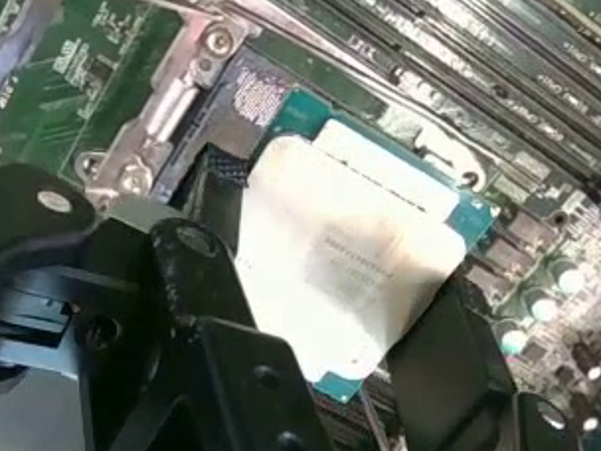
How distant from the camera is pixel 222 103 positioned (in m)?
0.216

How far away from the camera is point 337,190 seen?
14.3 centimetres

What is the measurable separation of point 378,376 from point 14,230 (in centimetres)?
18.4

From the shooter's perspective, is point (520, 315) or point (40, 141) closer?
point (40, 141)

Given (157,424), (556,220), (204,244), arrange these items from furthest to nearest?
(556,220) → (204,244) → (157,424)

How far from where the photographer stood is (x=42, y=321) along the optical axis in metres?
0.103

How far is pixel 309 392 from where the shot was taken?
3.53 inches

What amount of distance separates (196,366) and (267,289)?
0.064 meters

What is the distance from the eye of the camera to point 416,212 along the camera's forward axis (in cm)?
14.6

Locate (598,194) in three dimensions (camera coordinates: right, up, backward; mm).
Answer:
(86, 9, -230)

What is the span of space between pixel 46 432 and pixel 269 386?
6.30 inches

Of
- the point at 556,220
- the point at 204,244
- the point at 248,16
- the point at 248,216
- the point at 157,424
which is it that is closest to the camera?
the point at 157,424

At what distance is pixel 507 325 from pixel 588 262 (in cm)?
3.2

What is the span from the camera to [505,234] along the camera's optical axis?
0.785ft

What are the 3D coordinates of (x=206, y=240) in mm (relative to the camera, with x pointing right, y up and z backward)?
(-14, -2, -118)

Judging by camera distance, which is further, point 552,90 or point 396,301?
point 552,90

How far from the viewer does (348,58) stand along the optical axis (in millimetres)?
215

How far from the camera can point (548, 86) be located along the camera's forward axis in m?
0.221

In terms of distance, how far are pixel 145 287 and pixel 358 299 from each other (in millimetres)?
56

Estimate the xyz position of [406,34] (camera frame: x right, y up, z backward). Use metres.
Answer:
(0.028, 0.050, -0.213)

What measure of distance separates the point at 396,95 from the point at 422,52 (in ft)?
0.044

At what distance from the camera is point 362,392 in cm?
25.8
